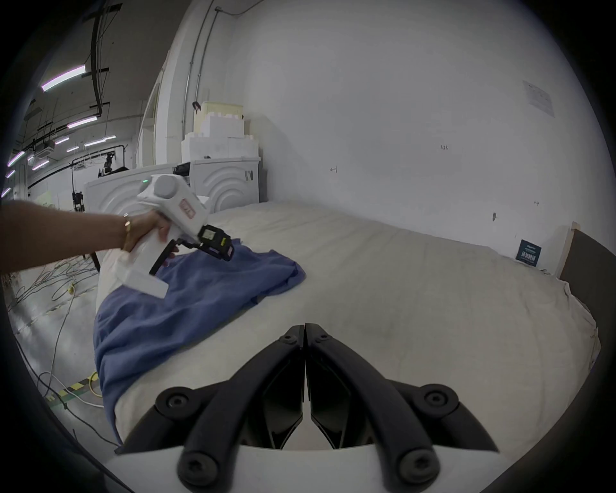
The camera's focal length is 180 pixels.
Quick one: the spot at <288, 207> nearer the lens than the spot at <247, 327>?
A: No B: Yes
A
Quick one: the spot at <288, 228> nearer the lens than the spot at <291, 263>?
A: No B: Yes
A
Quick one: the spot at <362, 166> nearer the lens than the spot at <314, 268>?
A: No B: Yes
A
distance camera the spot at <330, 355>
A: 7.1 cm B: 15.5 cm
A
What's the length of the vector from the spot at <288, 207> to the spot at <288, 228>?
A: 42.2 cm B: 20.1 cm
A
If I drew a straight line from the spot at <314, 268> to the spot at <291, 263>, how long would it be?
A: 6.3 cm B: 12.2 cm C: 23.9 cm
A
